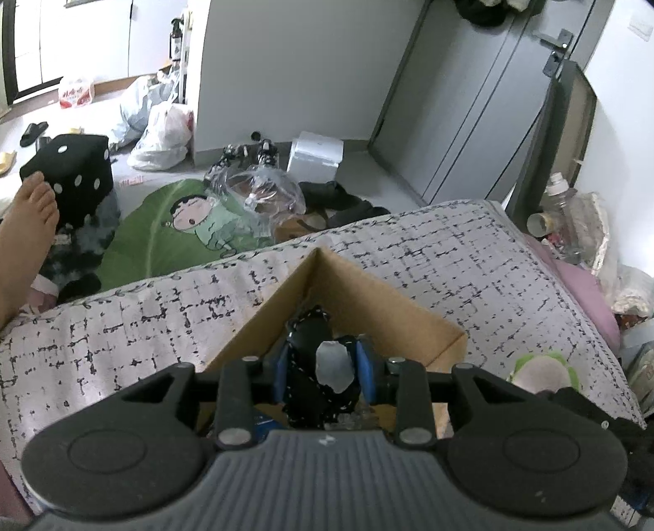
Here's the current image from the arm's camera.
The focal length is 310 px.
Q1. Point to the bed. Answer in JSON.
A1. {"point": [121, 327]}

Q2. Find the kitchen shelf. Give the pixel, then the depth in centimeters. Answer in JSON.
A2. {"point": null, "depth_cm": null}

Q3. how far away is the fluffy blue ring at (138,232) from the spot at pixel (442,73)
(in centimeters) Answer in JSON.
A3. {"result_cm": null}

Q4. Where in the image can you see the open cardboard box? Answer in JSON.
A4. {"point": [433, 323]}

